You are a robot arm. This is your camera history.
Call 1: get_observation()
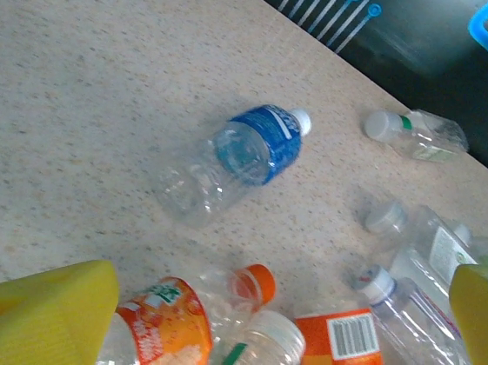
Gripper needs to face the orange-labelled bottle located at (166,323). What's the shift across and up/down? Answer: Left: 5.9 cm / down: 8.2 cm
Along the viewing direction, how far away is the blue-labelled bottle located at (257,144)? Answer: 26.1 cm
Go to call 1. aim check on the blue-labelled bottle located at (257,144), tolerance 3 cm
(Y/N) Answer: N
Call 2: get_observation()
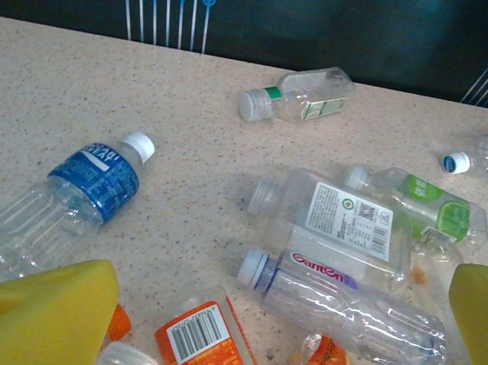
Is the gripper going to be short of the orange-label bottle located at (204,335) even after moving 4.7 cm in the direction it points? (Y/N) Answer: Y
